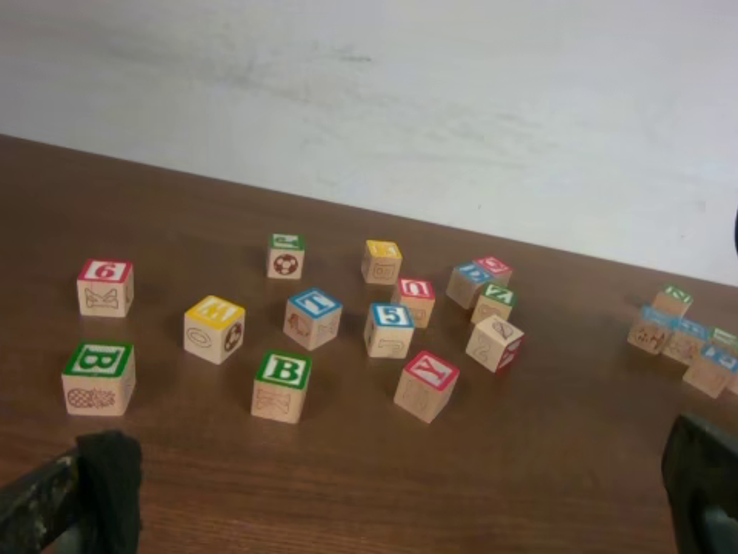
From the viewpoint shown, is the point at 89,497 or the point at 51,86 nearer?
the point at 89,497

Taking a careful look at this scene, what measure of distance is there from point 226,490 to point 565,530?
0.193 meters

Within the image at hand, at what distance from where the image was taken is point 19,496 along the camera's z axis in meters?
0.072

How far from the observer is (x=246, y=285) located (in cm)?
43.4

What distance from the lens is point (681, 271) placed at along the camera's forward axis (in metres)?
0.648

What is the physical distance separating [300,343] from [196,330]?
7.7 cm

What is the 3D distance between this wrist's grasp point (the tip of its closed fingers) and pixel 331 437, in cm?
22.7

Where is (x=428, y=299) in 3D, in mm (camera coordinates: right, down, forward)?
(50, 19, 418)

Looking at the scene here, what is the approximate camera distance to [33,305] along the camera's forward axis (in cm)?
36.2

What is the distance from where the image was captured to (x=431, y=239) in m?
0.588

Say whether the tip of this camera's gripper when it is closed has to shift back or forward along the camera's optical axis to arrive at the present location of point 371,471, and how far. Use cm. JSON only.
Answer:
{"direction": "forward", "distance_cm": 20.0}

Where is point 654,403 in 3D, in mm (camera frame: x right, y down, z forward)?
(236, 105, 402)

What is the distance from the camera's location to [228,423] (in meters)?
0.306

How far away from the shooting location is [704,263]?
2.099ft

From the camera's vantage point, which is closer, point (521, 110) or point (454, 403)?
point (454, 403)

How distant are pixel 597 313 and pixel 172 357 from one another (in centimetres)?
41.2

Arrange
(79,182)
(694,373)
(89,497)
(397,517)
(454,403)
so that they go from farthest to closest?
1. (79,182)
2. (694,373)
3. (454,403)
4. (397,517)
5. (89,497)

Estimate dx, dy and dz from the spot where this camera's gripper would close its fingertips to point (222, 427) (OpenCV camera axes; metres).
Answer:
(-0.091, 0.056, 0.207)

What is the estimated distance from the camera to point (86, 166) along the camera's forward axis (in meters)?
0.574

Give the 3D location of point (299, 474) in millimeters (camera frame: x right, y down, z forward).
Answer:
(-39, 112, 284)

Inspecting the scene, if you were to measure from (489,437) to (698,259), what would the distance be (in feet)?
1.584

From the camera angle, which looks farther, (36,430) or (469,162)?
(469,162)

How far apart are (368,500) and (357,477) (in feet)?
0.051

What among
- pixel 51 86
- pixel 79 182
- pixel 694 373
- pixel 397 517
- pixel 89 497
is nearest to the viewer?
pixel 89 497

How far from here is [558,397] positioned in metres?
0.385

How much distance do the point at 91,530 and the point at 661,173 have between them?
0.661 metres

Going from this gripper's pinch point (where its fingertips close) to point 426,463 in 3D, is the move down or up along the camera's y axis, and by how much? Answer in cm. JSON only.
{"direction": "down", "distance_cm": 8.2}
